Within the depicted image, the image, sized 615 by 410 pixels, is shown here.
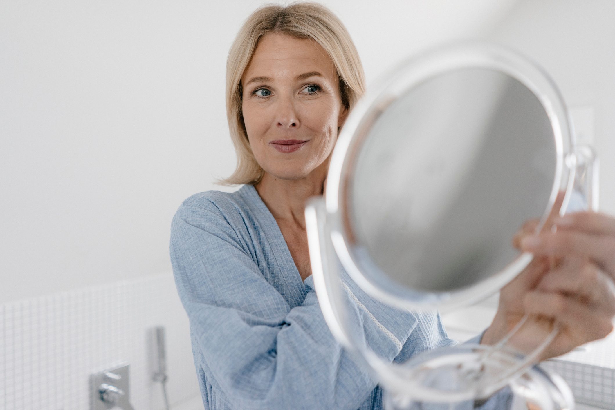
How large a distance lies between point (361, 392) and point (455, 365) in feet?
0.51

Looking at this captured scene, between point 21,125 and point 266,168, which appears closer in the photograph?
point 266,168

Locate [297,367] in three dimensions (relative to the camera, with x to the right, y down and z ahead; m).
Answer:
(-0.01, 0.14, 0.39)

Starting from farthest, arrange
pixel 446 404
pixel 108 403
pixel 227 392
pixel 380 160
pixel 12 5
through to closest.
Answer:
pixel 108 403
pixel 12 5
pixel 227 392
pixel 446 404
pixel 380 160

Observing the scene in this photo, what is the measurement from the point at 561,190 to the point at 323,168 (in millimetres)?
495

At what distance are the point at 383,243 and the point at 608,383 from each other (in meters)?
1.25

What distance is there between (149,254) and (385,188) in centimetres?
110

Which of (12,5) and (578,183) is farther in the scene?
(12,5)

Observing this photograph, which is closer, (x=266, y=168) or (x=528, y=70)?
(x=528, y=70)

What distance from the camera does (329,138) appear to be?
0.65 m

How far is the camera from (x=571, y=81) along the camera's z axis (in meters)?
2.03

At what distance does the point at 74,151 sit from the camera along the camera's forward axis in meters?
1.00

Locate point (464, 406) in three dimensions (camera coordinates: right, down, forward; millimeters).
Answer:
(117, 150, 330)

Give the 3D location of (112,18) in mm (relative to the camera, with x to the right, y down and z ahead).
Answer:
(-449, -428, 1019)

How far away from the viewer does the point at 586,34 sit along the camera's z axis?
1.98 m

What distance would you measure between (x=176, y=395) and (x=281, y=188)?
94cm

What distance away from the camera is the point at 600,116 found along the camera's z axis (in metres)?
1.98

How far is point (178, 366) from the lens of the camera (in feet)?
4.44

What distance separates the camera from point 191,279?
0.51 m

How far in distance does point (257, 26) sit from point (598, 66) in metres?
1.92

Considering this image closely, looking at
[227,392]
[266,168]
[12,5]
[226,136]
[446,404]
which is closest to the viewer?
[446,404]

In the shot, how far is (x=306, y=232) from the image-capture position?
0.73m

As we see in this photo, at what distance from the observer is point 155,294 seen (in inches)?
50.4
